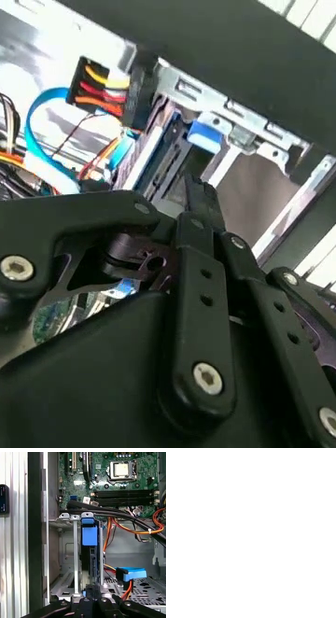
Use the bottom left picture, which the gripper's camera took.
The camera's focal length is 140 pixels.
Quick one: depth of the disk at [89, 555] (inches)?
7.9
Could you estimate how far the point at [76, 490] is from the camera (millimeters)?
343
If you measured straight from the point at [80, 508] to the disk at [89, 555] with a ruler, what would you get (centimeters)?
11.6
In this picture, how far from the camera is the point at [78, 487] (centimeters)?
34.3
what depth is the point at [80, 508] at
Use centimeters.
27.9
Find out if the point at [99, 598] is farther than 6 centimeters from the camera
Yes.
